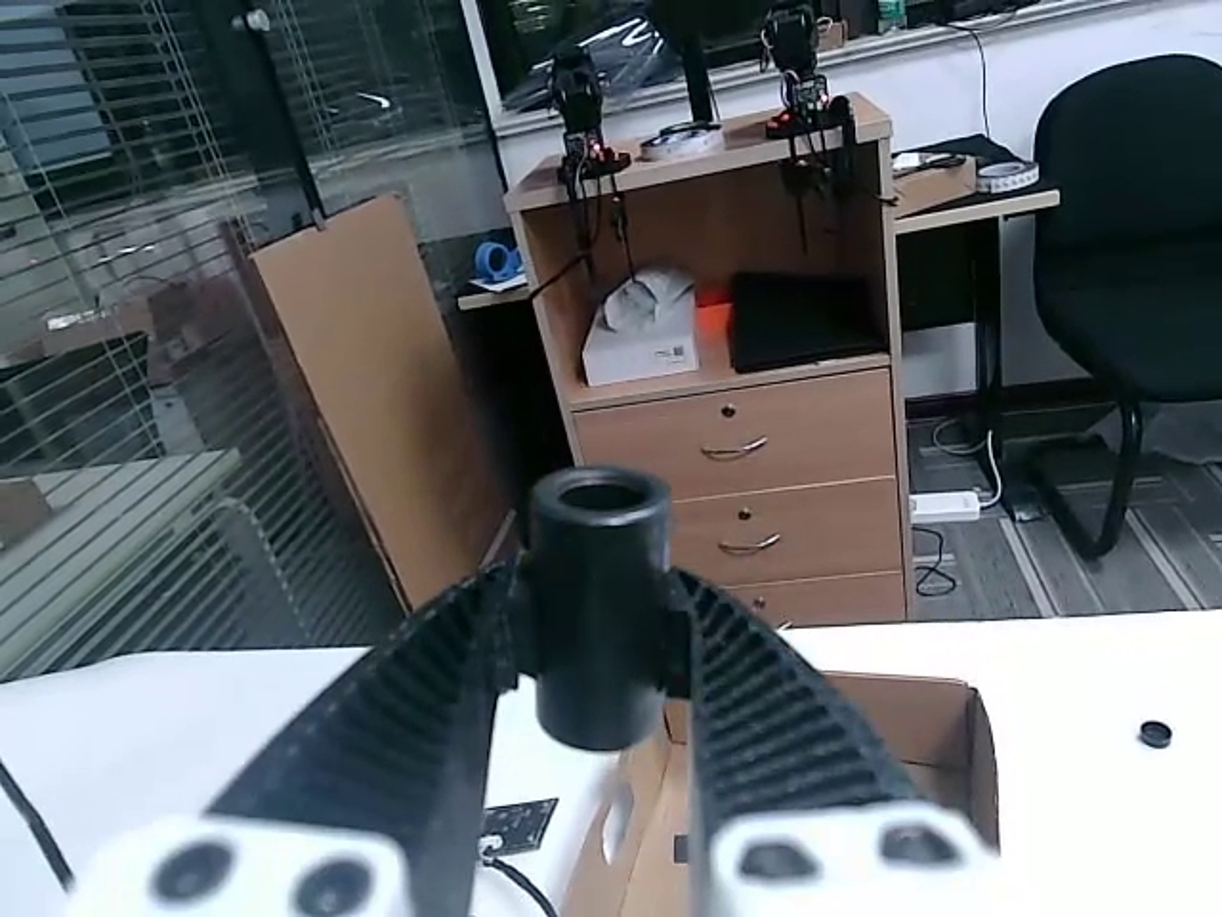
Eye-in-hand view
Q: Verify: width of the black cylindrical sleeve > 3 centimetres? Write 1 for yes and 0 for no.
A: 0
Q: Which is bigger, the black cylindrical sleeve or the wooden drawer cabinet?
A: wooden drawer cabinet
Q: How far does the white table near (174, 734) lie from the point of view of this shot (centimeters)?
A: 69.5
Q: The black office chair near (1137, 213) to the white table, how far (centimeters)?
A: 244.8
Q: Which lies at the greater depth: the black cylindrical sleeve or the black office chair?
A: black office chair
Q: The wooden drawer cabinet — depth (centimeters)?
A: 158.7
